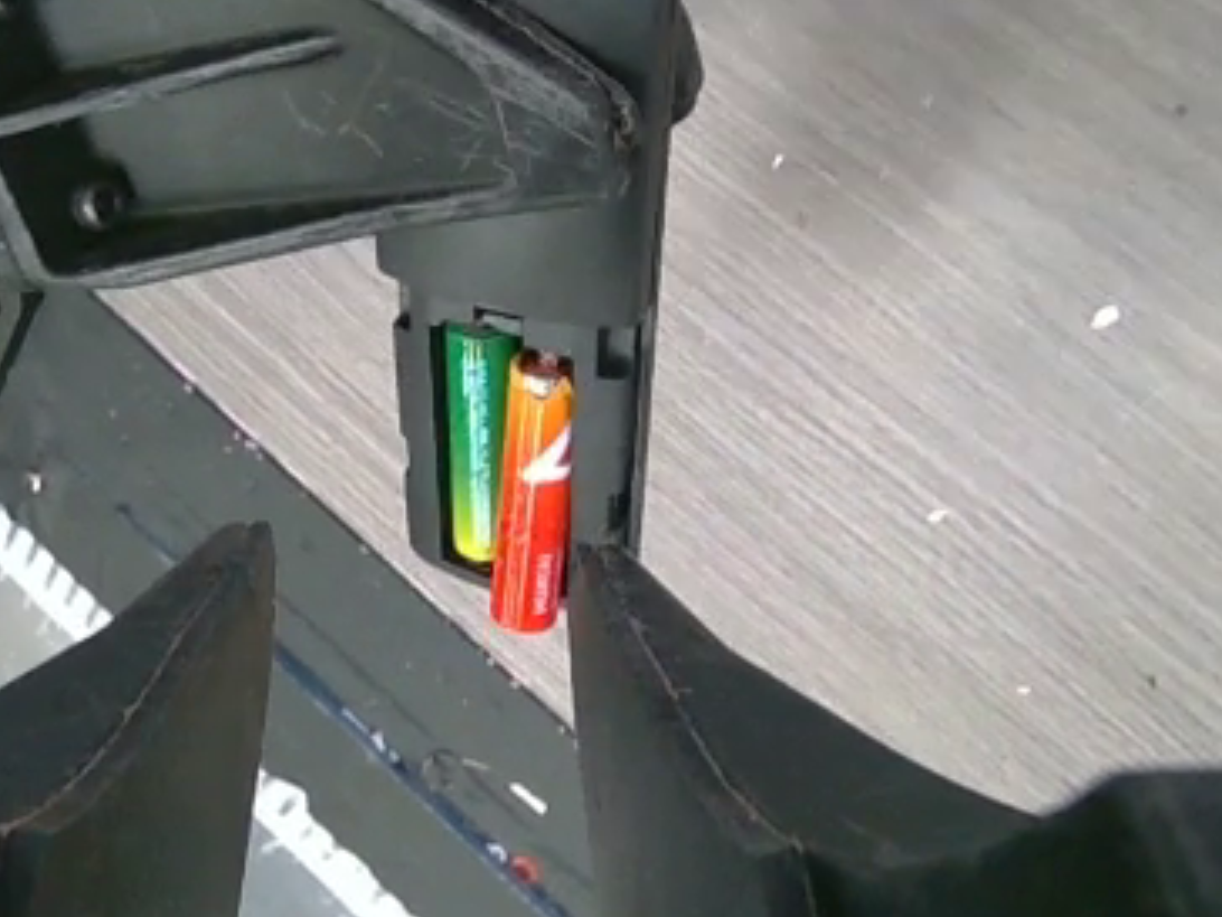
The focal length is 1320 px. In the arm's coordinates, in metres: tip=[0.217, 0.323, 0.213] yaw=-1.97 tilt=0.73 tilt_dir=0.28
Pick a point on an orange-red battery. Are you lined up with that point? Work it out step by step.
Orange-red battery: pixel (538, 418)
Spot straight below the gripper: (554, 454)
Error right in the image ≈ -0.002 m
Error up in the image ≈ 0.005 m
Image right, in the arm's axes = (cos(yaw), sin(yaw)) = (cos(-1.97), sin(-1.97)) = (-0.389, -0.921)
Image up, in the arm's axes = (-sin(yaw), cos(yaw)) = (0.921, -0.389)
Move = error right · image right + error up · image up = -0.002 · (-0.389, -0.921) + 0.005 · (0.921, -0.389) = (0.005, 0.000) m
Target = tip + move = (0.217, 0.323) + (0.005, 0.000) = (0.222, 0.323) m
Length of the move = √(0.005² + 0.000²) = 0.005 m
Lined up (within 0.02 m)? 0.005 < 0.02, so yes
